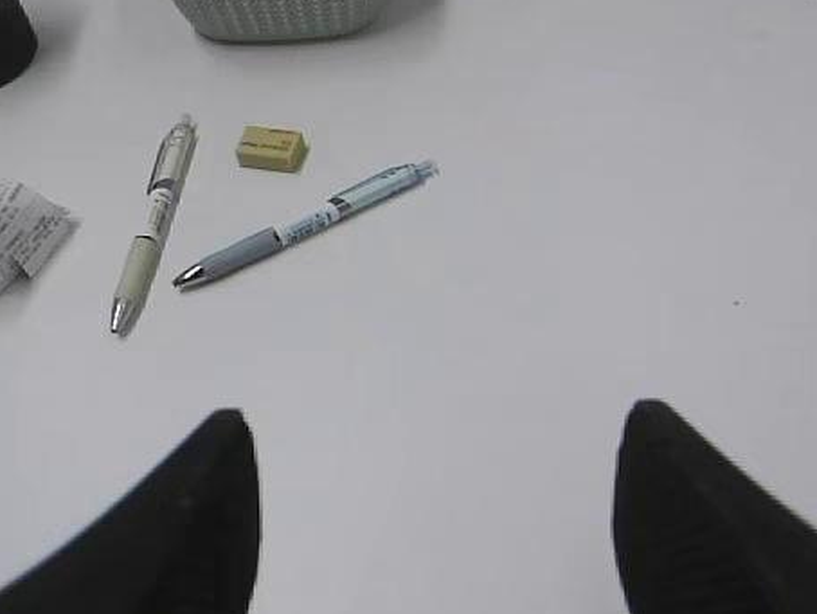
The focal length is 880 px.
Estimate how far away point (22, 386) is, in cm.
39.4
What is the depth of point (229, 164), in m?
0.474
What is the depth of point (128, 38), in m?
0.544
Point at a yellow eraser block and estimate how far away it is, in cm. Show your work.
Location: (274, 150)
Opposite edges: (238, 145), (306, 153)
Span in pixels = sqrt((306 - 238)**2 + (153 - 145)**2) = 68 px
Real span ~ 3.5 cm
Depth = focal length * real span / span in pixels = 880 * 3.5 / 68 = 45.3 cm
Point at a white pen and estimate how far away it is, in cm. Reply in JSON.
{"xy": [175, 155], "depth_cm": 46.9}
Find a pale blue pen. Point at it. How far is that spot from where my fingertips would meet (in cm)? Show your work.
Where the fingertips would meet: pixel (439, 473), depth ~ 12.1 cm
Pale blue pen: pixel (398, 179), depth ~ 45.1 cm
Forward = object depth - fingertip depth = 45.1 - 12.1 = 33.0 cm
Right of the fingertips ~ -2.4 cm
Down from the fingertips ~ -8.1 cm
Distance = sqrt(forward**2 + right**2 + down**2) = sqrt(33.0**2 + (-2.4)**2 + (-8.1)**2) = 34.1 cm
